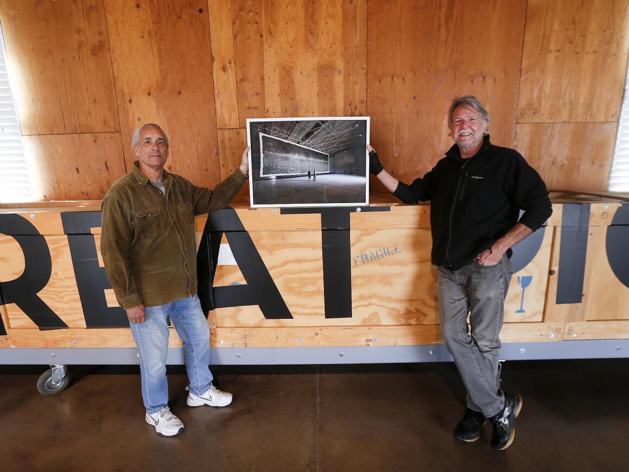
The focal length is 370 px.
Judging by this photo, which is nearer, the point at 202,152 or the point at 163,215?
the point at 163,215

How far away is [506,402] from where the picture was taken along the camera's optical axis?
2.02 metres

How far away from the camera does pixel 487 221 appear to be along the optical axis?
183cm

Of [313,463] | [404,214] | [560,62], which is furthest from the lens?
[560,62]

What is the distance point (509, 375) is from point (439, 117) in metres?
1.95

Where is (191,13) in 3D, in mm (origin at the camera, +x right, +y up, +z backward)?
(-893, 1617, -2671)

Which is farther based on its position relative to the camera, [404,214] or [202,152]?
[202,152]

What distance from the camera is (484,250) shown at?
1830 mm

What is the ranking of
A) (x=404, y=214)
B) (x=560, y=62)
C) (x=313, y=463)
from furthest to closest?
(x=560, y=62), (x=404, y=214), (x=313, y=463)

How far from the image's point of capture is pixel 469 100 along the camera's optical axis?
5.96ft

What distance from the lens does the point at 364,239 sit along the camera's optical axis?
2322 millimetres

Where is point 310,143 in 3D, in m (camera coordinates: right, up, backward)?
(-0.03, 0.59, -2.33)

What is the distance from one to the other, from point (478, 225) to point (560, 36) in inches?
73.5

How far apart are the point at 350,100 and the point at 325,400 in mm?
2117

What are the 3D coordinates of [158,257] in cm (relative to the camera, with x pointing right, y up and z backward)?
(-84, -12, -198)

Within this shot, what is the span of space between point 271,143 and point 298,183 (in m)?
0.30

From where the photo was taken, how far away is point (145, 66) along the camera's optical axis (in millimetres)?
2761

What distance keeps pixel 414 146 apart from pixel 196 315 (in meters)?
1.97

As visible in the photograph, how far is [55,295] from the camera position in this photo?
7.96 ft

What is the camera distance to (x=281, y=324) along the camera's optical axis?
2452mm

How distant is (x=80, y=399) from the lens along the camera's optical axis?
2470 mm

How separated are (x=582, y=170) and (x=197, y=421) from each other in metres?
3.28

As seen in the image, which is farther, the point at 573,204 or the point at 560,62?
the point at 560,62
